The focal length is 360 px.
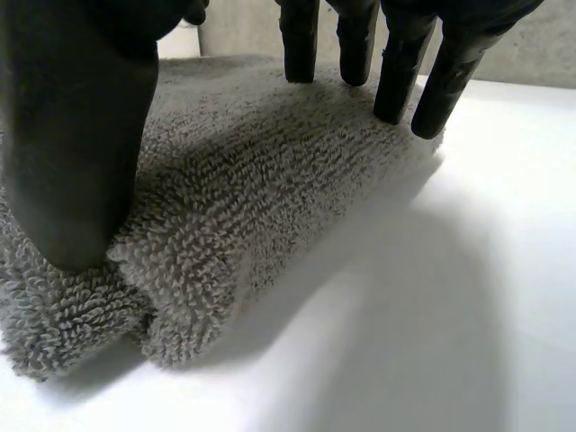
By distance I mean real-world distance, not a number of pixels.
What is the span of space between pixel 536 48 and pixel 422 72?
0.160m

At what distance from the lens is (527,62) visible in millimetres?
515

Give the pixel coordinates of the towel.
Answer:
[253, 172]

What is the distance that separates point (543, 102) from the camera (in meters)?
0.461

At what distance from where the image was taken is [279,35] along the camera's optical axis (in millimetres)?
743

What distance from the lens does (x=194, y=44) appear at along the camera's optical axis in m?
0.864

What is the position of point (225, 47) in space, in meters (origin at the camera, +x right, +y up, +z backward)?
(-0.142, 0.395, -0.842)

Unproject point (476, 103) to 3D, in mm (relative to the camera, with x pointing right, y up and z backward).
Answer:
(253, 145, -464)

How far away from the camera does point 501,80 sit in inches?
21.36

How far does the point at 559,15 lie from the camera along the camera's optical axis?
476mm

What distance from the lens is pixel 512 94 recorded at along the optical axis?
1.606 ft

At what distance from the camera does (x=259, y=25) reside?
76.3 cm
